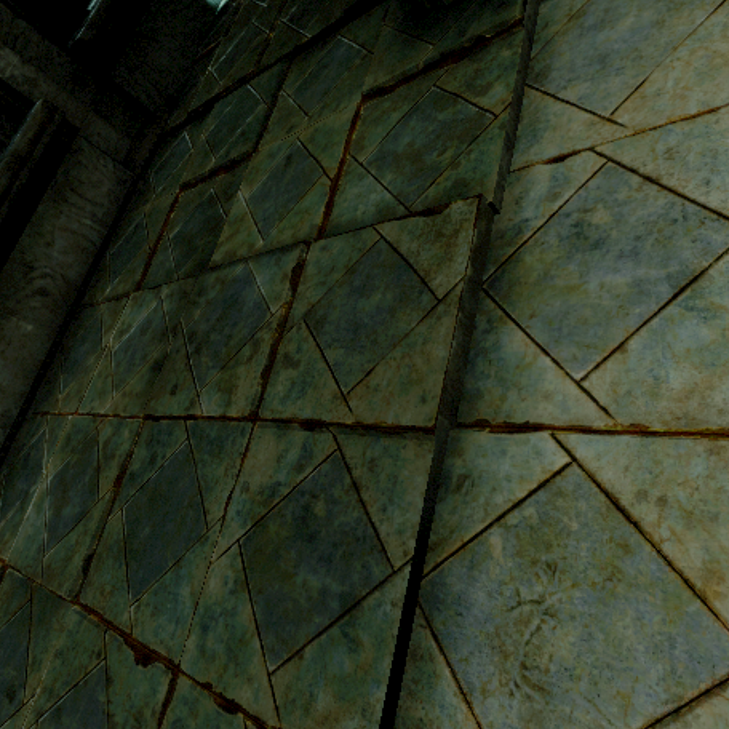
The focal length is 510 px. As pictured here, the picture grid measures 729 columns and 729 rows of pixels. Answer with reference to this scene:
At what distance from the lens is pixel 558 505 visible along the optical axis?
3.72 ft

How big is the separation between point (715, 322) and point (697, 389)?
0.54ft

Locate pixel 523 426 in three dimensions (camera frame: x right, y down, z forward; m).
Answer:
(0.41, 0.16, 1.29)

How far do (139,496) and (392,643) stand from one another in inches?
55.0

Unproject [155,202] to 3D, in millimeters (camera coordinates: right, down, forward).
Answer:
(-1430, -1120, 3603)

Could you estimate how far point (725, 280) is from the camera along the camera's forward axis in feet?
3.70

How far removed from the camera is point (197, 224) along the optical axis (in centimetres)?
307

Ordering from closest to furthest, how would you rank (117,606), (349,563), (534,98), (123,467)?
(349,563) < (534,98) < (117,606) < (123,467)

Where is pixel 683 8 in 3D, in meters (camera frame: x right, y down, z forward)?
(0.98, -1.09, 1.54)

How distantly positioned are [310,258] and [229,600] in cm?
127

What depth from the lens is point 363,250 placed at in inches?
73.9

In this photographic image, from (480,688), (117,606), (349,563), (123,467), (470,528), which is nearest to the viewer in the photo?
(480,688)

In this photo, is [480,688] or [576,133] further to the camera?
[576,133]

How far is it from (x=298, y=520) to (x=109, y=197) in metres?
3.32

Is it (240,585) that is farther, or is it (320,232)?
(320,232)

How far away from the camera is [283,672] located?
135 centimetres

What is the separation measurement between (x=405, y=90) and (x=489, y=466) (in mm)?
1734

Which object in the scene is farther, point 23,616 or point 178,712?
point 23,616

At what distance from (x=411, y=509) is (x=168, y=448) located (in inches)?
50.0

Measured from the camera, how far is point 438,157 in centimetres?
188

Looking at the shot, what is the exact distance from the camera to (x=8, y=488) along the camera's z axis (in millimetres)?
3100

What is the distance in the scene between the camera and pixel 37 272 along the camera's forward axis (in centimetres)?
349

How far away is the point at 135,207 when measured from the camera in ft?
12.9
